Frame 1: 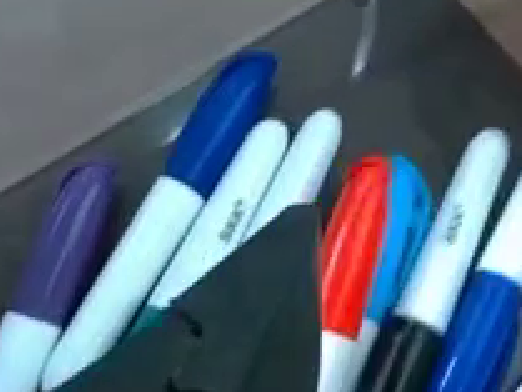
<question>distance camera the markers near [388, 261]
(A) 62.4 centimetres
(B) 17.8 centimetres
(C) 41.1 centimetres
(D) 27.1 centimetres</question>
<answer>B</answer>
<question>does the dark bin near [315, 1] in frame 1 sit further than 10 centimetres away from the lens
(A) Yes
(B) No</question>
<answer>A</answer>
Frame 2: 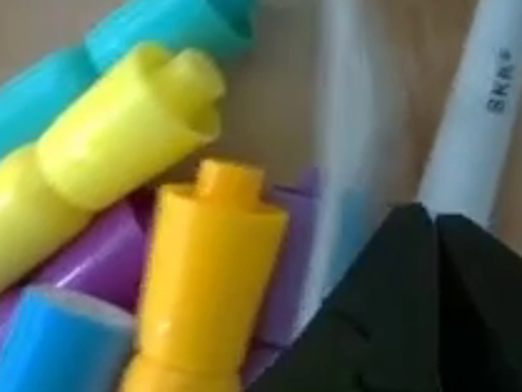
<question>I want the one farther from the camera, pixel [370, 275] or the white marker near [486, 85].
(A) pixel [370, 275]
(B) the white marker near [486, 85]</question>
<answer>B</answer>
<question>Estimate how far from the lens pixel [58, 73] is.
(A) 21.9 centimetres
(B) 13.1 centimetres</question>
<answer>B</answer>
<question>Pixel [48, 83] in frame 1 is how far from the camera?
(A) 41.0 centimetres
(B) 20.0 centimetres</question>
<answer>B</answer>
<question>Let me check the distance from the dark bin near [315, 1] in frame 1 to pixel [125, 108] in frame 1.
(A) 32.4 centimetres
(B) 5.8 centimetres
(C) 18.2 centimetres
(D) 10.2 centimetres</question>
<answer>B</answer>
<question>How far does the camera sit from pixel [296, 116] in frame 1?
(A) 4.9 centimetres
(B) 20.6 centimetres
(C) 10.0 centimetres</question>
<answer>B</answer>
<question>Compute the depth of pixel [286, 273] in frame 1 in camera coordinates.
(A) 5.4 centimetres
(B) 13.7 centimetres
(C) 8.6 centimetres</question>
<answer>C</answer>
